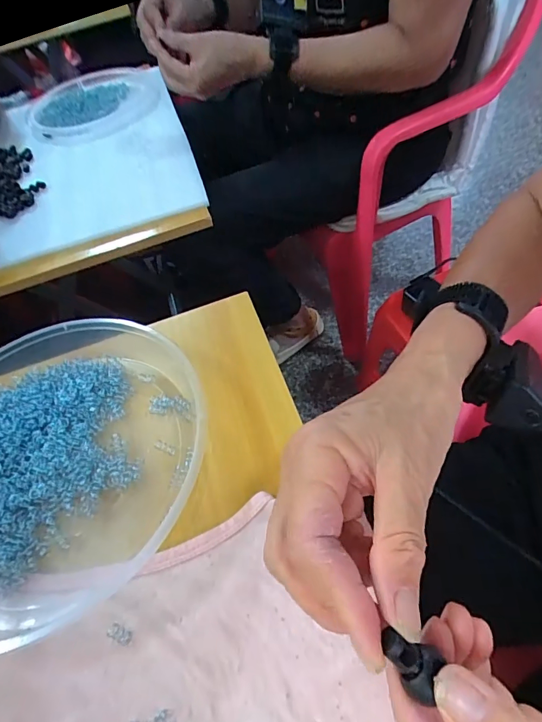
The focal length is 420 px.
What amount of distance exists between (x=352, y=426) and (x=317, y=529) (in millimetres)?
46

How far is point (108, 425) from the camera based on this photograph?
328 millimetres

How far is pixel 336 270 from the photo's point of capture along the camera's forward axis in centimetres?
82.0

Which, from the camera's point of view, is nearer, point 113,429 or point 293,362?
point 113,429

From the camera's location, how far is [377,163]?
2.043 feet

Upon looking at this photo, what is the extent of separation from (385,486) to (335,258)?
675mm

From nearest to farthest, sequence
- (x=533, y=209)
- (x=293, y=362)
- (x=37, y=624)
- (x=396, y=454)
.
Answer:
(x=396, y=454) → (x=37, y=624) → (x=533, y=209) → (x=293, y=362)

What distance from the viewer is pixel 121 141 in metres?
0.686

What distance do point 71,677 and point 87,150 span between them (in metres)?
0.708

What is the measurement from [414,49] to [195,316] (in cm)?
42.8

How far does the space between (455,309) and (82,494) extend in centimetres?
27.3

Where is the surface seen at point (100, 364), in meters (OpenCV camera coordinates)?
(-0.146, 0.003, 0.361)

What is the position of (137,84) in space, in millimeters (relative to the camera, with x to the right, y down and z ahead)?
(-251, -517, 790)

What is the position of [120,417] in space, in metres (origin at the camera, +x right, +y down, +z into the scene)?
(-0.118, 0.045, 0.332)

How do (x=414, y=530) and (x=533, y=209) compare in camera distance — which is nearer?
(x=414, y=530)

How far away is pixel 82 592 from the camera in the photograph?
263mm

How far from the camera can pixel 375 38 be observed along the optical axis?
0.536m

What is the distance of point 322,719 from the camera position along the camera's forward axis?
0.214 meters

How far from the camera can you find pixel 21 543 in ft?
0.913

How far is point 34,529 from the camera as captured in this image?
0.284 m

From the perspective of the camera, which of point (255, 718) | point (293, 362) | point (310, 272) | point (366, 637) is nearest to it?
point (366, 637)

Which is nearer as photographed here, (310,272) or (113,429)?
(113,429)

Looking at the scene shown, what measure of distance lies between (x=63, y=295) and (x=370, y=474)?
808mm
